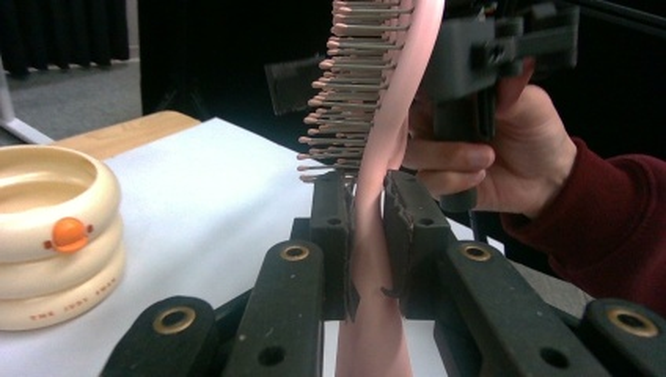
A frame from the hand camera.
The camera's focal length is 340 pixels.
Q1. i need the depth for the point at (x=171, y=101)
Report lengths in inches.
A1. The point at (x=171, y=101) sits about 51.4 in away.

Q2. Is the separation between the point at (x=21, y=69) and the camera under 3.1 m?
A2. yes

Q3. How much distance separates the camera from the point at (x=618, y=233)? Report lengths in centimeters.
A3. Approximately 22.7 cm.

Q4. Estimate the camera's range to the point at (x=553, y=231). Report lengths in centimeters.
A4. Close to 23.9 cm.

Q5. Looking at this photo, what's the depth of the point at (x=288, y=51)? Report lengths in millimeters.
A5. Depth: 988 mm.

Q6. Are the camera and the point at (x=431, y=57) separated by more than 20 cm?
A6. no

